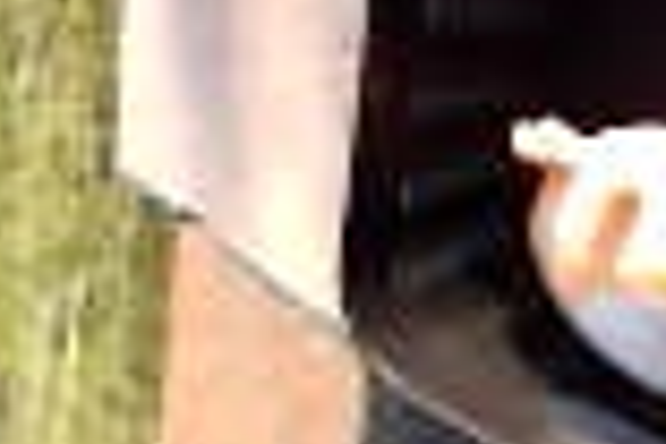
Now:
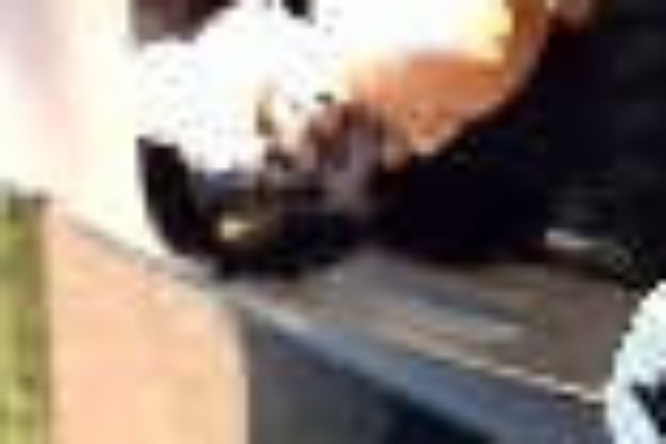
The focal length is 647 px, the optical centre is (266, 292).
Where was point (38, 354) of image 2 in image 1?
[153, 347]
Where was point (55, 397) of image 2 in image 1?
[164, 391]
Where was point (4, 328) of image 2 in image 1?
[122, 316]
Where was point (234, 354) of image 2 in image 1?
[357, 386]
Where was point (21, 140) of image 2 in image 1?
[177, 153]
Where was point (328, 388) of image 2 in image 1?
[452, 440]
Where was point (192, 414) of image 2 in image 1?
[302, 437]
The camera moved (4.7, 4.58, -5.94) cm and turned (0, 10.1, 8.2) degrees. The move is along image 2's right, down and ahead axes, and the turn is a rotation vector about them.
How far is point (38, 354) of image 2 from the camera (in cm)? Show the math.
In image 1: (153, 347)
Lens distortion: too large to triangulate
Estimated depth ≈ 179.9 cm
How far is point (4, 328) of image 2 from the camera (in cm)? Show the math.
In image 1: (122, 316)
Lens distortion: too large to triangulate
Estimated depth ≈ 184.6 cm
